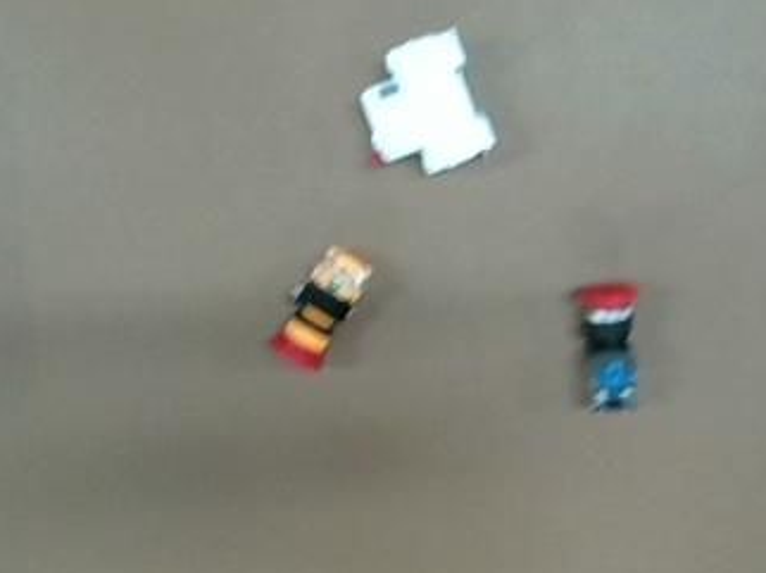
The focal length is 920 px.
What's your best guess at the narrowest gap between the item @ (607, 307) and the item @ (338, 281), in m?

0.13

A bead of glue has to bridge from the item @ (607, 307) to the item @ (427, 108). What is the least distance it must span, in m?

0.10

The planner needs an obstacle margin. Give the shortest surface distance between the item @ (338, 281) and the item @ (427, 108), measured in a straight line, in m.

0.06

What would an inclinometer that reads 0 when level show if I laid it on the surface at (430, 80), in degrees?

0

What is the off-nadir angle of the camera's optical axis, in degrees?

11

